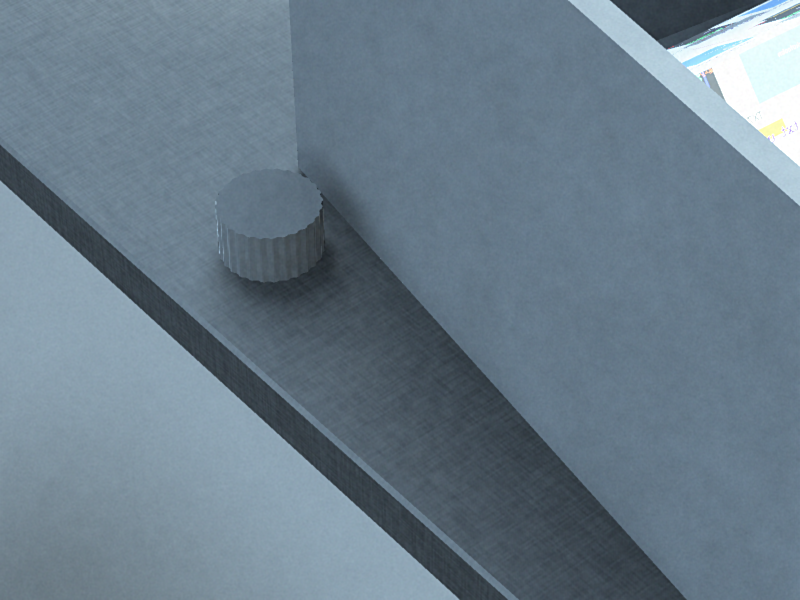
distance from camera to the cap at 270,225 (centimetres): 100.5
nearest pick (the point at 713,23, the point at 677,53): point at 677,53
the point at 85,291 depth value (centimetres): 200.6
